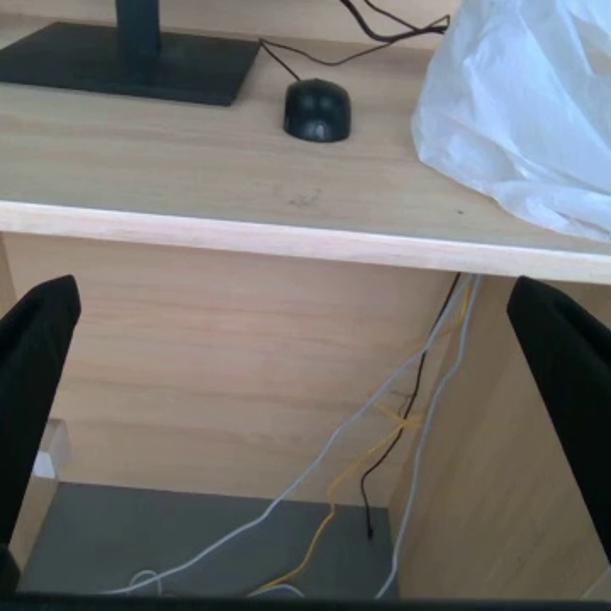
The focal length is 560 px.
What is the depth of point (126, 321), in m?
0.898
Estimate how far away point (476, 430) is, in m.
0.769
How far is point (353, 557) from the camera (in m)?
1.058
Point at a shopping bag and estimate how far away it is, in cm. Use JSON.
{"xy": [598, 119], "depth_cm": 28.5}
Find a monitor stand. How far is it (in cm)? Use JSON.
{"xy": [123, 60], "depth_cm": 48.5}
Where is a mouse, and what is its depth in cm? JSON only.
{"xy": [316, 111], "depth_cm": 39.3}
